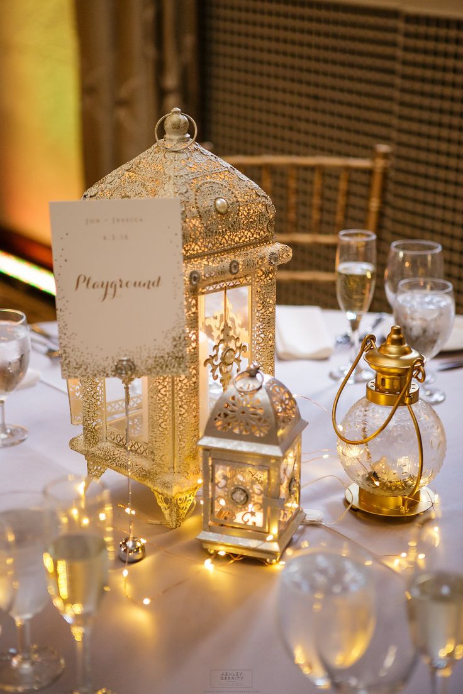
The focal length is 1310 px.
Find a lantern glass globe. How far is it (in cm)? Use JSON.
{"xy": [391, 447], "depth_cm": 131.5}
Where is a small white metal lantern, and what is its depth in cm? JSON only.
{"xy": [252, 468], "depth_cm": 124.9}
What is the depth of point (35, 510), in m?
1.05
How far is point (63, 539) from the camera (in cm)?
103.7
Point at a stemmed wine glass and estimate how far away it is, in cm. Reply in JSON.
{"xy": [355, 288], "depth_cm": 171.4}
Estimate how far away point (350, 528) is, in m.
1.32
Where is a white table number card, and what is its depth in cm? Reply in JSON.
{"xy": [119, 286], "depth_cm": 123.8}
